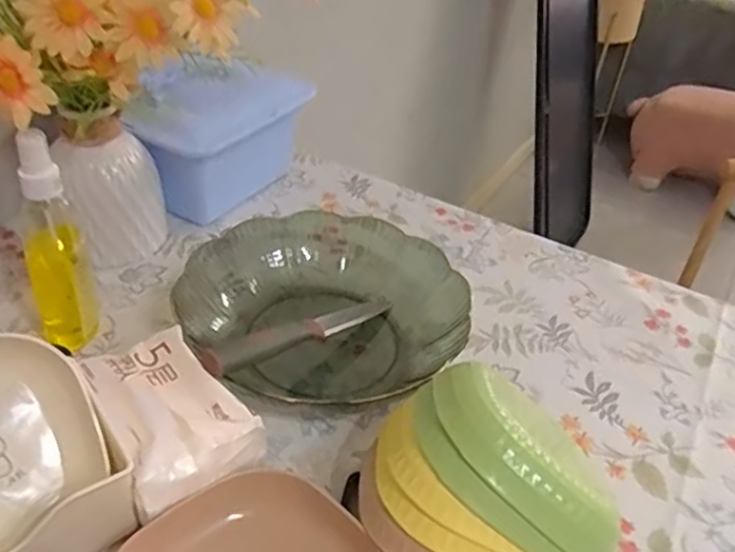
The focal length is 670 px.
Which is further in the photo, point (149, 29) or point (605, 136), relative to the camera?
point (605, 136)

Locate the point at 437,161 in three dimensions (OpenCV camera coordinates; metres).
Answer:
(0.189, -0.307, 1.807)

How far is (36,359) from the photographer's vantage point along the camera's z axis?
441 mm

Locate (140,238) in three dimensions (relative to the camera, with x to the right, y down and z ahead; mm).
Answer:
(-219, -36, 650)

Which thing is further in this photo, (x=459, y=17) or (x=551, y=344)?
(x=459, y=17)

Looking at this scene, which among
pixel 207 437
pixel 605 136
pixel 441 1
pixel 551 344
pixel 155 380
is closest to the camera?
pixel 207 437

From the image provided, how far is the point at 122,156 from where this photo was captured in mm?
627

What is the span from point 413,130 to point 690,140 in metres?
1.233

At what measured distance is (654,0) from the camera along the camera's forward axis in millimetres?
2399

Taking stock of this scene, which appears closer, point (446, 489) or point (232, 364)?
point (446, 489)

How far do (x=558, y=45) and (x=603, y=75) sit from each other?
2.693ft

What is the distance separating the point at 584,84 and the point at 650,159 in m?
0.689

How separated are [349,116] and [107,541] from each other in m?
1.294

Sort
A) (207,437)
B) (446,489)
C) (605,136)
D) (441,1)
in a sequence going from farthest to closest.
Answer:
(605,136)
(441,1)
(207,437)
(446,489)

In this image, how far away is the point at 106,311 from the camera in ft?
2.012

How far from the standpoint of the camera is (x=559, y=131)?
1.968 meters

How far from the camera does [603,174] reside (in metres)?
2.660

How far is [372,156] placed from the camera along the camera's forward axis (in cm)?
167.9

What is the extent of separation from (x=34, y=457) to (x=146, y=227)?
0.912 ft

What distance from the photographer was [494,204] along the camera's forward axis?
233.2cm

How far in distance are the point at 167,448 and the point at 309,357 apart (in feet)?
0.667

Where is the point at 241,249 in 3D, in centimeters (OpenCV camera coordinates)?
(-12.2, -2.5, 64.9)

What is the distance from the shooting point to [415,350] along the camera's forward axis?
0.587 m
